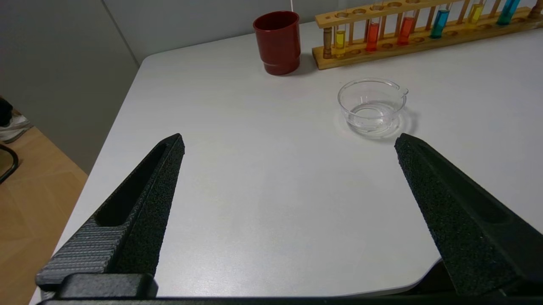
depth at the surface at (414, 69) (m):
0.447
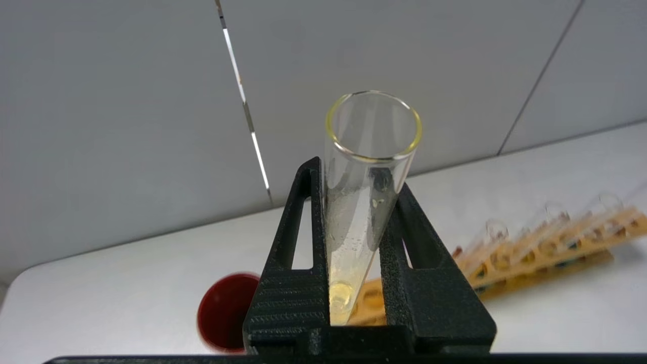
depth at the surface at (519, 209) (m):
0.490
